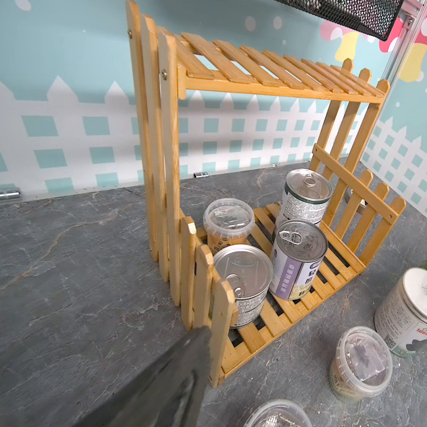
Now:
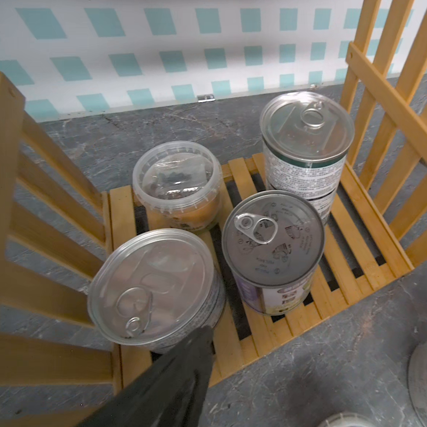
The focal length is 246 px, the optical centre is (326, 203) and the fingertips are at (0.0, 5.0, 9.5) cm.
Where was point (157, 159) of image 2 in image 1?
[212, 209]
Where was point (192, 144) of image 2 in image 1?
[233, 199]
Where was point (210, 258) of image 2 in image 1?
[266, 257]
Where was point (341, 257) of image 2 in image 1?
[325, 265]
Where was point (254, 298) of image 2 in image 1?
[292, 279]
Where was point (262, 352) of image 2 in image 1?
[293, 320]
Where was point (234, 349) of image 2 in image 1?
[276, 320]
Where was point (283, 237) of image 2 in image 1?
[306, 240]
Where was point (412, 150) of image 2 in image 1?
[357, 196]
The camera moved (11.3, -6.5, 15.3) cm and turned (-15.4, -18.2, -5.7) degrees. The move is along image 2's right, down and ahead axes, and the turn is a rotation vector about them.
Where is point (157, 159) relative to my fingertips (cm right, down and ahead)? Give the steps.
In image 1: (212, 209)
Lens distortion: small
With the camera's turn undone = (212, 209) rotated by (15.4, 18.2, 5.7) degrees = (299, 137)
Shift in x = 299 - 157 = 142 px
Pixels from centre = 299 - 326 = -27 px
Depth = (focal length * move right - pixels from centre * move ahead) / shift = (246 * 11.3 - (-27) * 15.3) / 142 = (2779.8 - (-413.1)) / 142 = 3192.9 / 142 = 22.5 cm
Right of the camera: about -15.5 cm
Down from the camera: about -3.8 cm
Offset = (right, down, depth) - fingertips = (-15.5, -3.8, 22.5) - (0.0, 5.0, 9.5) = (-15.5, -8.8, 13.0) cm
Between the fingers? no
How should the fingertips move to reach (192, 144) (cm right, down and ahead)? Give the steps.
In image 1: (233, 199)
Lens distortion: small
With the camera's turn undone = (233, 199) rotated by (15.4, 18.2, 5.7) degrees = (317, 128)
Shift in x = 317 - 192 = 125 px
Pixels from centre = 317 - 326 = -9 px
Depth = (focal length * move right - pixels from centre * move ahead) / shift = (246 * 11.3 - (-9) * 15.3) / 125 = (2779.8 - (-137.7)) / 125 = 2917.5 / 125 = 23.3 cm
Right of the camera: about -12.7 cm
Down from the camera: about -5.3 cm
Offset = (right, down, depth) - fingertips = (-12.7, -5.3, 23.3) - (0.0, 5.0, 9.5) = (-12.7, -10.3, 13.8) cm
Between the fingers? no
